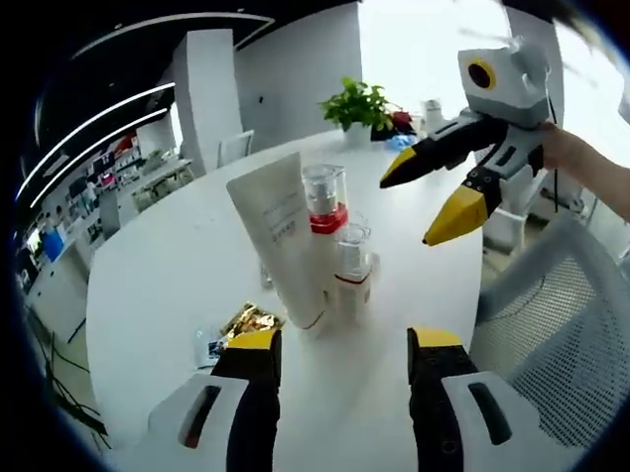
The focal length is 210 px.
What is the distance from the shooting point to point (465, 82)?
109 millimetres

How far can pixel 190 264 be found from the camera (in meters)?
0.36

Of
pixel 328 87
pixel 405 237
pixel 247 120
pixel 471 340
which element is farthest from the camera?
pixel 247 120

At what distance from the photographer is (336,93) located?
2112 mm

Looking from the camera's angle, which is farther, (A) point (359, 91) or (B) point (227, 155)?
(B) point (227, 155)

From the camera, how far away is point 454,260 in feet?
0.90

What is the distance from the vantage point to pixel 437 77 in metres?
1.44

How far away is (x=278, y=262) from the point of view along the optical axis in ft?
0.47

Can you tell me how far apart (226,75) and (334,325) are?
2983 millimetres

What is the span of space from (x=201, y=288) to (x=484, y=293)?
42.8 centimetres

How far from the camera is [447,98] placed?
151.5 centimetres

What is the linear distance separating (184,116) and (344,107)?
2295 millimetres

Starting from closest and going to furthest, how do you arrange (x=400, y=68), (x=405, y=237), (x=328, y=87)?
(x=405, y=237), (x=400, y=68), (x=328, y=87)

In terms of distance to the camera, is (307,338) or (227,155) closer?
(307,338)

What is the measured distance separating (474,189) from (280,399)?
0.808 ft

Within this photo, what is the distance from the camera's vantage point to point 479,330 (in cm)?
18.3

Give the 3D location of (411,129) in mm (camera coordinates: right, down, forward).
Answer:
(685, -792, 1282)

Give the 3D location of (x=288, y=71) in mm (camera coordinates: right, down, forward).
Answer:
(-425, -2201, 2178)

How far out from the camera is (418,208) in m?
0.41

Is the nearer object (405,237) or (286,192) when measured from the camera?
(286,192)

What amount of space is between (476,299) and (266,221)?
0.27 metres

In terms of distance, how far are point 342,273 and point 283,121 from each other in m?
3.04

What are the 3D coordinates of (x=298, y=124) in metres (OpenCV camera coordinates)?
(-0.261, -1.530, 2.600)
